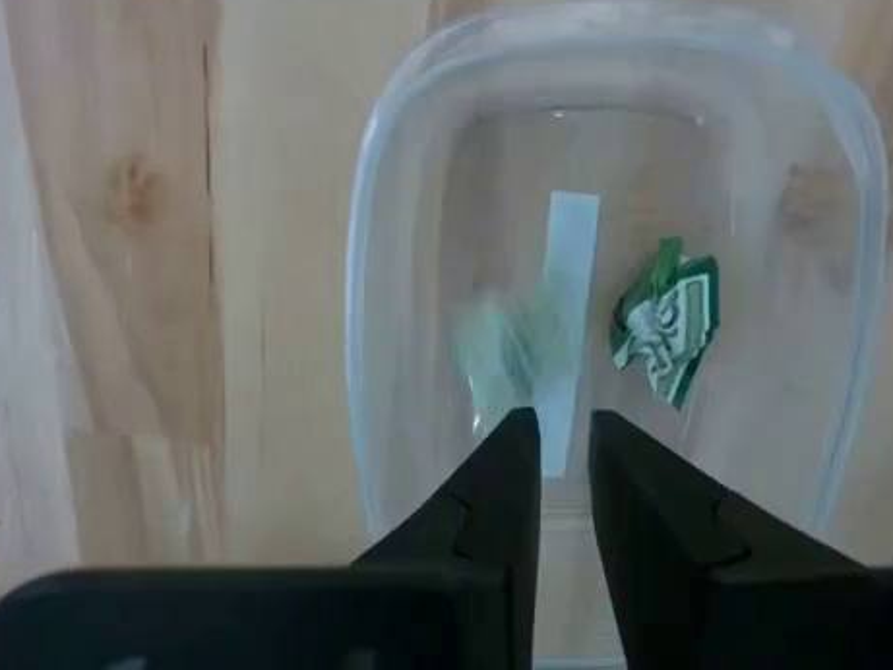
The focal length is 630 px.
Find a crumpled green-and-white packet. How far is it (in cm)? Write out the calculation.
Location: (669, 326)
Endpoints: (621, 298), (711, 338)
Span in pixels = √((711 − 621)² + (338 − 298)²) = 98 px
Real span ≈ 2.6 cm
Distance from the camera = focal length × real span / span in pixels = 630 × 2.6 / 98 = 16.7 cm
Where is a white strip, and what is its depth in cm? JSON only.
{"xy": [572, 293], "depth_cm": 17.1}
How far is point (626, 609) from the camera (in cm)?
8.4
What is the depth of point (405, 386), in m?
0.174
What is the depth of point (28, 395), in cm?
19.7
